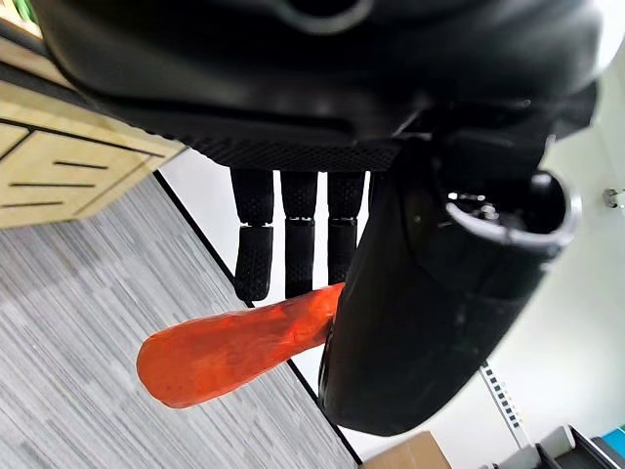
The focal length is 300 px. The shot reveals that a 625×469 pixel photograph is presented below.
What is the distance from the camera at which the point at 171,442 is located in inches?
37.30

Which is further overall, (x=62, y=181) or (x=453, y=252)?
(x=62, y=181)

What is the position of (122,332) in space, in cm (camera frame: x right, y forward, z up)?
(-69.7, 101.0, -29.1)

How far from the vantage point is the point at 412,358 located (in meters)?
0.07

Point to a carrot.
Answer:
[229,349]

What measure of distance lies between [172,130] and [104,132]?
77.3cm

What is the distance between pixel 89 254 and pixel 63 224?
129mm

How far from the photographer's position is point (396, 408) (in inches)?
3.33

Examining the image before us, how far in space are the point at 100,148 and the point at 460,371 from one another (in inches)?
34.66

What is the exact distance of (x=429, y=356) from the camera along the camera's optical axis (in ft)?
0.23

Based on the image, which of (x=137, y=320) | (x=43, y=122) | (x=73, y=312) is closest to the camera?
(x=43, y=122)

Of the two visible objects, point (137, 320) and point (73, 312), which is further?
point (137, 320)

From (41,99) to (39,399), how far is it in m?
0.69

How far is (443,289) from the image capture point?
0.06 meters

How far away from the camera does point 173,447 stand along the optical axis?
94.3cm

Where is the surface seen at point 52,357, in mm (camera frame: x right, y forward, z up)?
(-720, 770, -287)

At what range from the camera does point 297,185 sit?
0.14 metres

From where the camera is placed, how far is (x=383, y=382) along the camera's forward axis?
0.263 feet
